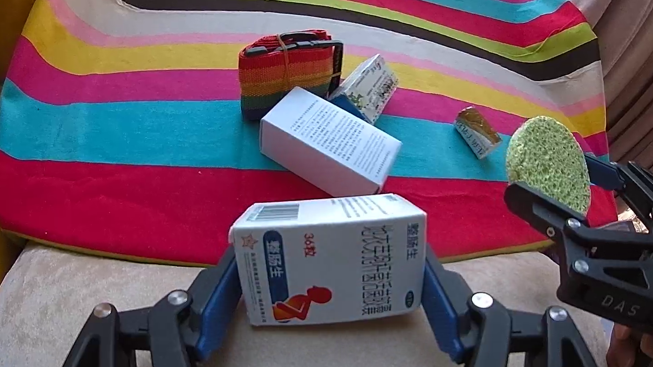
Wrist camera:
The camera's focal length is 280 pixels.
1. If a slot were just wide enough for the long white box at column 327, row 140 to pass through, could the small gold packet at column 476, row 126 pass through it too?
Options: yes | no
yes
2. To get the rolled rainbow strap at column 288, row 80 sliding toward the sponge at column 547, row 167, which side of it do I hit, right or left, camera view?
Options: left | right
left
